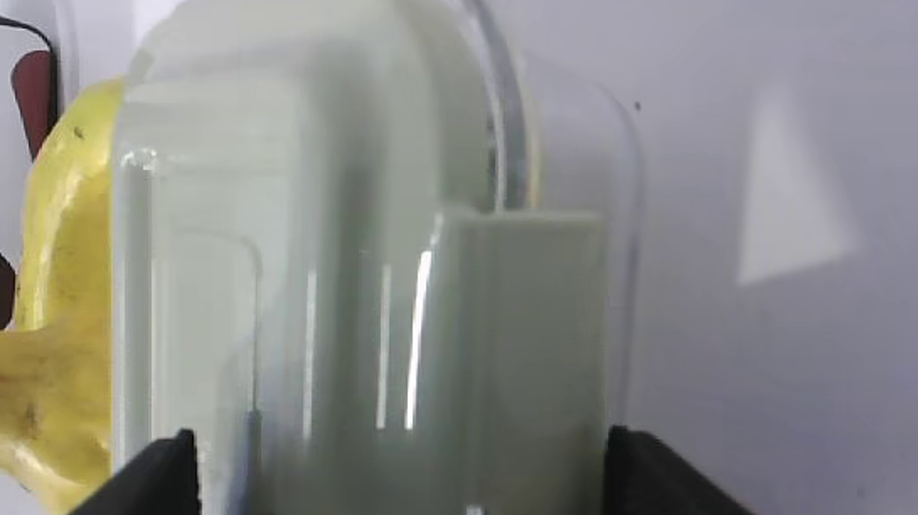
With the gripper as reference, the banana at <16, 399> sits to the left.
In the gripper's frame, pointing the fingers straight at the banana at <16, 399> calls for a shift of 3.7 inches left and 1.3 inches down.
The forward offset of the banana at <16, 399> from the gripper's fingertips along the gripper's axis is 3.3 inches.
